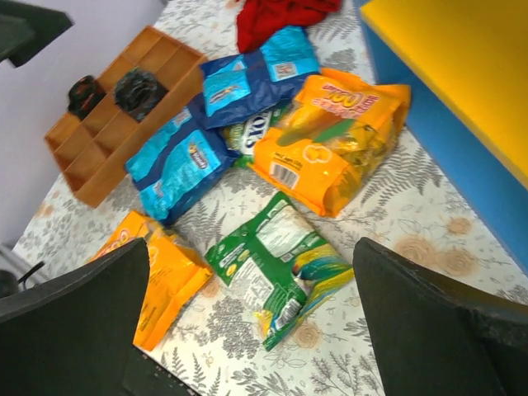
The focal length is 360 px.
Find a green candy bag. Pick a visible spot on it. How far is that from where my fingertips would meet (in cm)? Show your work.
Where the fingertips would meet: at (250, 246), depth: about 14.9 cm
Green candy bag: at (281, 268), depth: about 39.6 cm
Ahead = object depth - fingertip depth = 39.6 - 14.9 = 24.7 cm
Right of the fingertips: about 3.3 cm
Down from the fingertips: about 5.5 cm
Straight-line distance = sqrt(ahead^2 + right^2 + down^2) = sqrt(24.7^2 + 3.3^2 + 5.5^2) = 25.5 cm
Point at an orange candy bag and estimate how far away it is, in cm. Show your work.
Location: (330, 142)
Edge pixels: (287, 193), (371, 86)
Apparent size = sqrt((371 - 287)^2 + (193 - 86)^2) = 136 px
True size: about 16.3 cm
Depth = focal length * true size / apparent size = 360 * 16.3 / 136 = 43.1 cm
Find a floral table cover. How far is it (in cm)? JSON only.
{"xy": [410, 212], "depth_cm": 39.5}
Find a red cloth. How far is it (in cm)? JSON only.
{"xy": [267, 16], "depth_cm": 62.1}
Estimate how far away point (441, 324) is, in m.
0.079
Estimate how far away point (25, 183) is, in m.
0.776
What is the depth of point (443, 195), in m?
0.387
